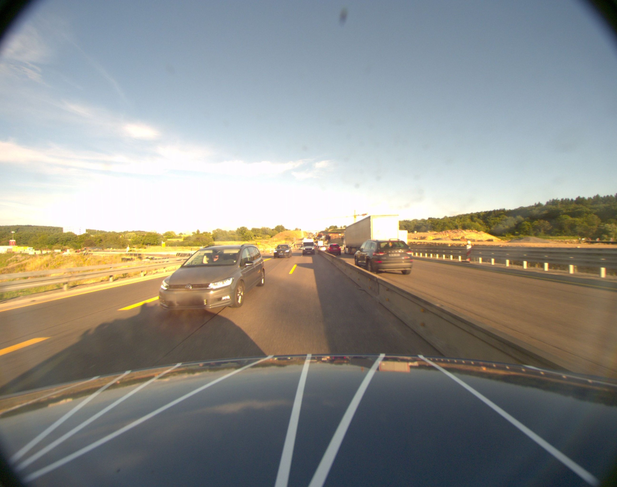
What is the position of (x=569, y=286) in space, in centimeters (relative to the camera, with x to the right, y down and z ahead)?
(852, 134, 711)

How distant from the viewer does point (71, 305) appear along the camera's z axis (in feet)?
22.9

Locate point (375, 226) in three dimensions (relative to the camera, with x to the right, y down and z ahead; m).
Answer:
(5.49, -1.58, 18.13)

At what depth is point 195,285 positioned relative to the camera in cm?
485

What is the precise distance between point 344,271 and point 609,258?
9.67 m

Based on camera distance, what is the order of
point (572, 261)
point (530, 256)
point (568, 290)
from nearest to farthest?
point (568, 290)
point (572, 261)
point (530, 256)

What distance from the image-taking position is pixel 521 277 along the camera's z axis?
8.95 metres

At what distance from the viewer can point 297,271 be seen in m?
13.3

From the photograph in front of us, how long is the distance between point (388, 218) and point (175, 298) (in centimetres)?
1676

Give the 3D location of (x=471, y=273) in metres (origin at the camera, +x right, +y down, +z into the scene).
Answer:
(7.71, 1.32, 10.34)

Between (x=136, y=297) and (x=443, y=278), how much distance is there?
39.7 feet

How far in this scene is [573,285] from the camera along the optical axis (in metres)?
7.30

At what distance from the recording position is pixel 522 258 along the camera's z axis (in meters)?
11.2

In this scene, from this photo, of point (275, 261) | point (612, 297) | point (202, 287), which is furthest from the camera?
point (275, 261)

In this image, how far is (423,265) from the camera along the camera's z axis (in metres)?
7.20

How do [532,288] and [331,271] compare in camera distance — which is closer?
[532,288]

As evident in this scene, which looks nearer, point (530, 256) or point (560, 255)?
point (560, 255)

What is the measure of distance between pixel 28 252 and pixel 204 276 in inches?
4569

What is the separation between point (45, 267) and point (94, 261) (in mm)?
21577

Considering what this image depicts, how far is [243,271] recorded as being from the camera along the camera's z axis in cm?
602

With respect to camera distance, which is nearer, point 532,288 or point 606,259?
point 532,288

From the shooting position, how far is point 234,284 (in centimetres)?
535

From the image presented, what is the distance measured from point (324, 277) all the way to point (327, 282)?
1527 mm
